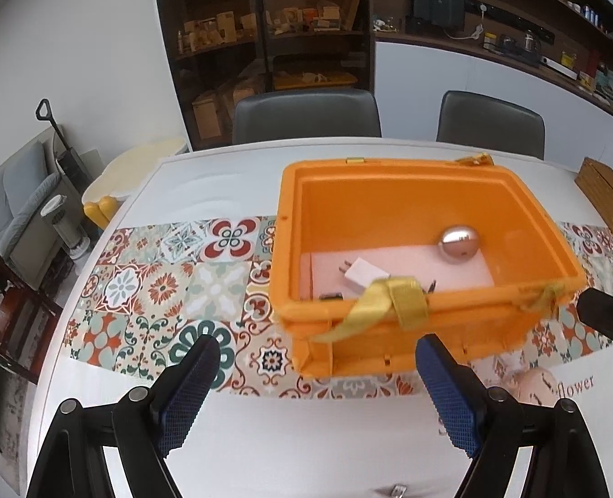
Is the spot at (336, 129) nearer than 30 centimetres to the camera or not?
no
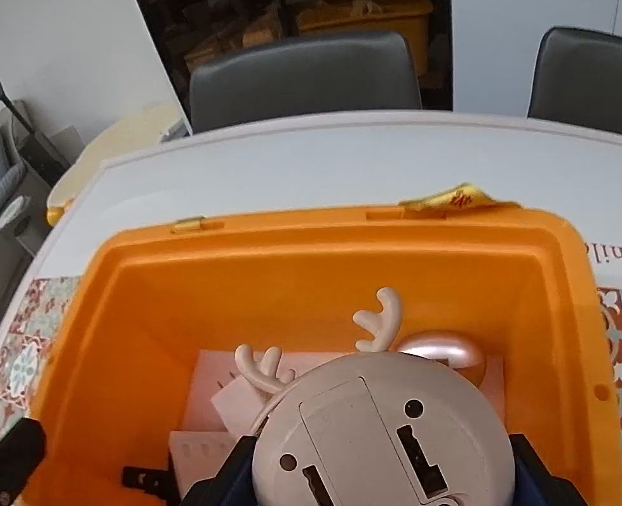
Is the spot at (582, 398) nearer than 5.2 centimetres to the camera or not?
no
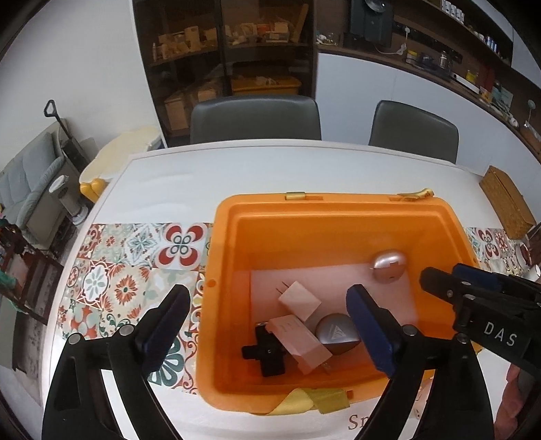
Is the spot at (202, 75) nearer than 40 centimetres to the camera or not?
no
